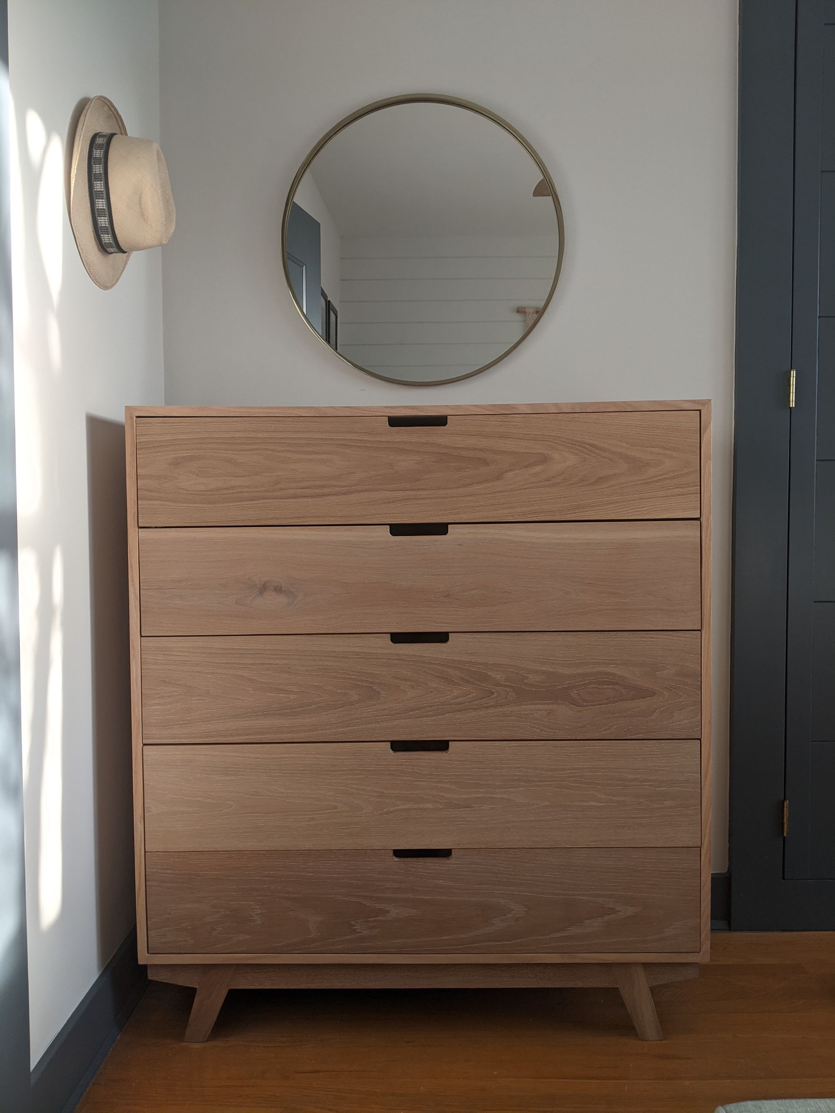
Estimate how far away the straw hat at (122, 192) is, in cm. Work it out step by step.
Edges: (88, 101), (122, 274)
Physical size ≈ 32.0 cm
Apparent size = √((122 − 88)² + (274 − 101)²) = 176 px
Focal length ≈ 810 px
Depth = focal length × physical size / apparent size = 810 × 32.0 / 176 = 147.3 cm
